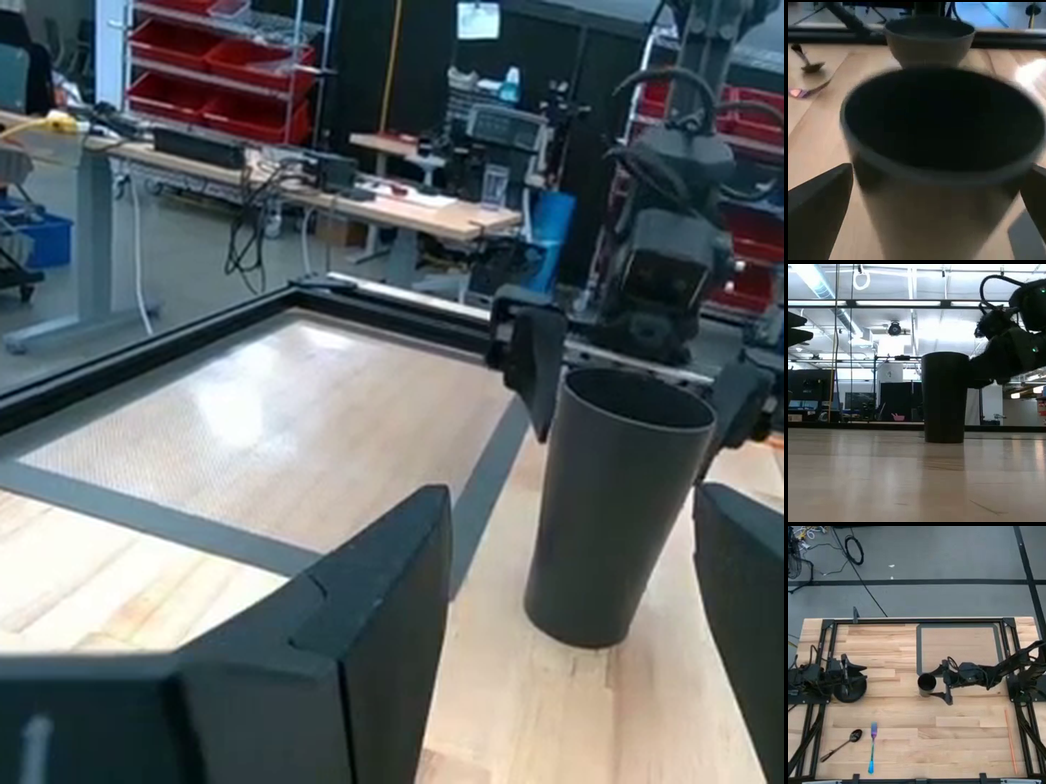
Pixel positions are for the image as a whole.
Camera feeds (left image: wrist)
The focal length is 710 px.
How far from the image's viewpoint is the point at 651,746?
296mm

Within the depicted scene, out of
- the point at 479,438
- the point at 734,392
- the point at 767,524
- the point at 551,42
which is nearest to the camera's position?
the point at 767,524

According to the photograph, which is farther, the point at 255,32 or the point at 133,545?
the point at 255,32

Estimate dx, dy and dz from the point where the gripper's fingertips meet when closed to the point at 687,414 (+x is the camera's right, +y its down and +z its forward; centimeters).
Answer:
(12.1, -0.9, 23.3)

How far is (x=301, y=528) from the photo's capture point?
1.392ft

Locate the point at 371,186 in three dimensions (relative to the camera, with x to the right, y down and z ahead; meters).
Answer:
(-0.060, -0.694, 2.428)

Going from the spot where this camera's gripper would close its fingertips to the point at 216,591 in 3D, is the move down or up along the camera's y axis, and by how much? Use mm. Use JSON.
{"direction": "down", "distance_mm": 78}

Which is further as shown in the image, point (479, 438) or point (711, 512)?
point (479, 438)

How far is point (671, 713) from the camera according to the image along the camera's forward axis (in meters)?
0.314

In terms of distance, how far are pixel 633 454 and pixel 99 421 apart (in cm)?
36.8

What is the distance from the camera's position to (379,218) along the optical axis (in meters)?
2.071

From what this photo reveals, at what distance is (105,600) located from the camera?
35.3 cm

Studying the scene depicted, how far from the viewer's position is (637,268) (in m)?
0.383

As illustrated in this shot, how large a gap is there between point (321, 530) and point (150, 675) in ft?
1.292

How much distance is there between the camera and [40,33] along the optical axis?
8.038 feet

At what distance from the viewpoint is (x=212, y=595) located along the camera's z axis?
0.363 m

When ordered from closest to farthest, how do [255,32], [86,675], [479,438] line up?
[86,675] → [479,438] → [255,32]

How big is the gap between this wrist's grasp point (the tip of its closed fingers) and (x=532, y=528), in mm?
358

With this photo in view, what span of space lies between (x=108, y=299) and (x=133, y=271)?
17.62 inches

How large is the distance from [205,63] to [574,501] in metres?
4.420

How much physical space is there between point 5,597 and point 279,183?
1.976m

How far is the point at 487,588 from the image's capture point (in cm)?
38.7

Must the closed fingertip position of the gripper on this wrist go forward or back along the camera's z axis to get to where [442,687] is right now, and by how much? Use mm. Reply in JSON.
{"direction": "forward", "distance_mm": 212}

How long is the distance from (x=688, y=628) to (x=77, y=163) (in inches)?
112.66

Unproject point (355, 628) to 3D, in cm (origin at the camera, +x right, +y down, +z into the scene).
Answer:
(-0.3, 2.2, 6.5)

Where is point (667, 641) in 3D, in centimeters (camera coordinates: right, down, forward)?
(14.9, 13.6, 36.2)
